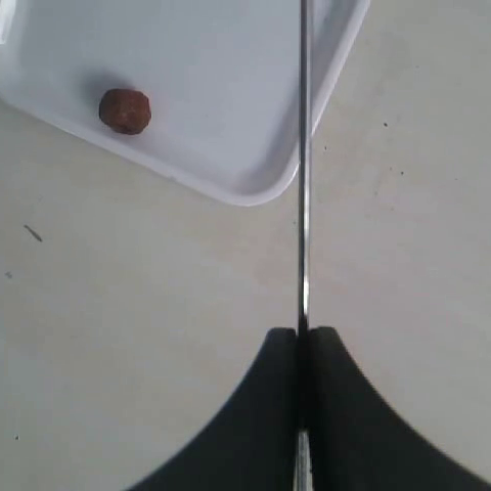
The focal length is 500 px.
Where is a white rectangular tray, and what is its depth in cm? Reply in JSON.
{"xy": [213, 63], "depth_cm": 27.4}
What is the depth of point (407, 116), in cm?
26.6
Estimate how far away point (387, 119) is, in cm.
26.7
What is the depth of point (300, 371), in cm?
10.2
